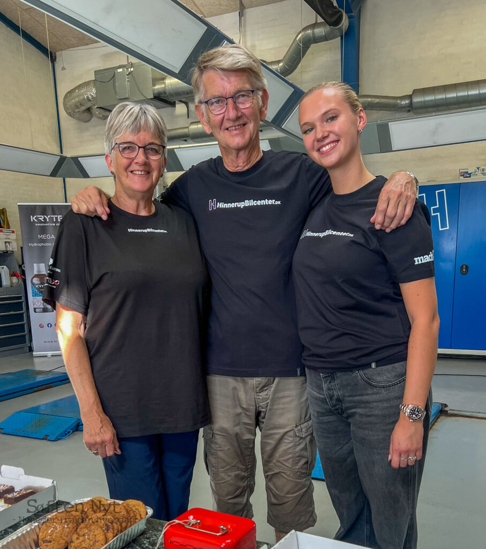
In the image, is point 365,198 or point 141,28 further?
point 141,28

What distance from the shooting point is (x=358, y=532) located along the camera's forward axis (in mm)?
1604

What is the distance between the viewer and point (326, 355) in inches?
57.3

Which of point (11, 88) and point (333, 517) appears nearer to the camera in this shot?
point (333, 517)

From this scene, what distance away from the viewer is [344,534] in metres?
1.62

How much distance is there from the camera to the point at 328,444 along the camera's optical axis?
155cm

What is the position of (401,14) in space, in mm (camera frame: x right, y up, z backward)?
(2413, 3951, -7211)

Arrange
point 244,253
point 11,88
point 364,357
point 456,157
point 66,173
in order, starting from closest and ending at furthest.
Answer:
point 364,357
point 244,253
point 66,173
point 456,157
point 11,88

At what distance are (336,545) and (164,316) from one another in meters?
0.87

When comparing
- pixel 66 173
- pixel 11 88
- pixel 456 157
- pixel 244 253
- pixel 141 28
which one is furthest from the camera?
pixel 11 88

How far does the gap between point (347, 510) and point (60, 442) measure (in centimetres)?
297

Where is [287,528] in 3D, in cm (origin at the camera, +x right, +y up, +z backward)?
(17, -94, -175)

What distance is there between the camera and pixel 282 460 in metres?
1.71

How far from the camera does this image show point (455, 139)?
4141 mm

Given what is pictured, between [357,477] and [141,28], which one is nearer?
[357,477]

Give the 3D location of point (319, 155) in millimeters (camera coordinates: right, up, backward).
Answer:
(246, 383, -1530)

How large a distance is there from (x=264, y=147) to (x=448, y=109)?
3333mm

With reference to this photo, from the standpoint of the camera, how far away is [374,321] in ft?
4.63

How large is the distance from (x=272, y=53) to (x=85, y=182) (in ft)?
14.9

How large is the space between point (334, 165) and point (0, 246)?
24.1 feet

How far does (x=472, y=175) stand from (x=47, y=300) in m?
6.69

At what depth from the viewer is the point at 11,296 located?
7711mm

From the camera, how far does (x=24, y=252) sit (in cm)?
721
